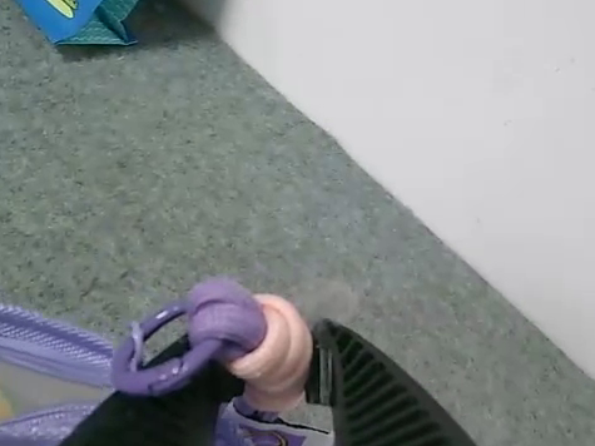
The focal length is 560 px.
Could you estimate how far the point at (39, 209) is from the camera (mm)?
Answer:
412 millimetres
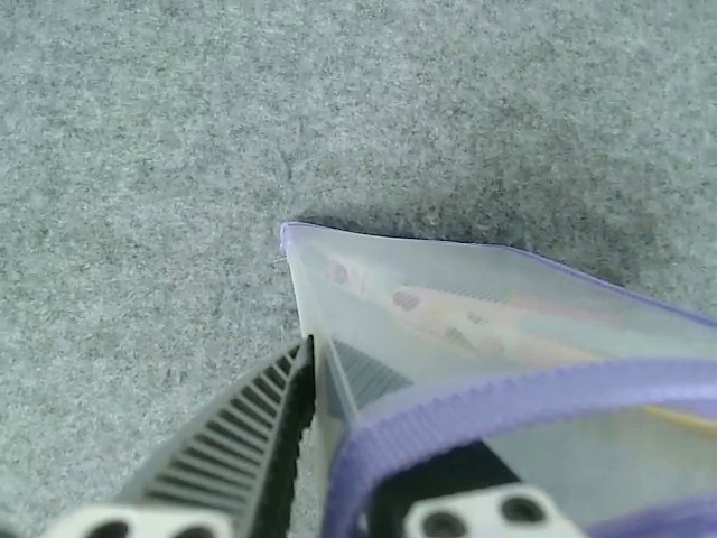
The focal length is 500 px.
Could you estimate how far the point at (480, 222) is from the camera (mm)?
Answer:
292 millimetres
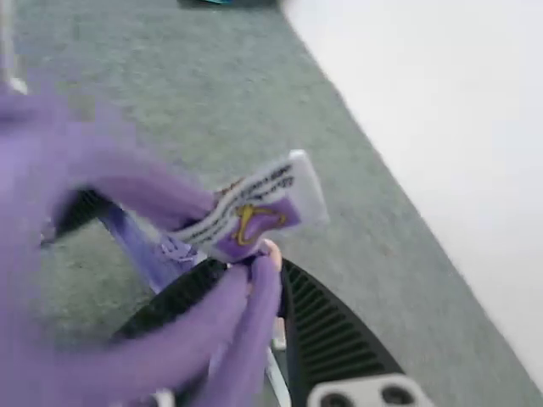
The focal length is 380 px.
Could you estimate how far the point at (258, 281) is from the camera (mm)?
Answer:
112 millimetres
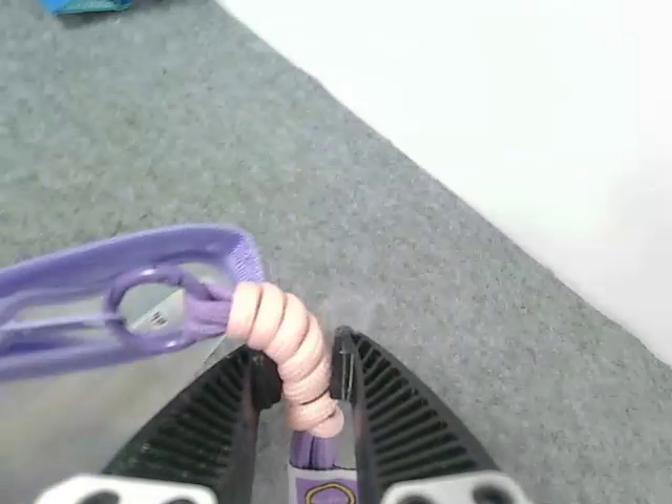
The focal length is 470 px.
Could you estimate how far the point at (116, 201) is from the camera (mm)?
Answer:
382 millimetres
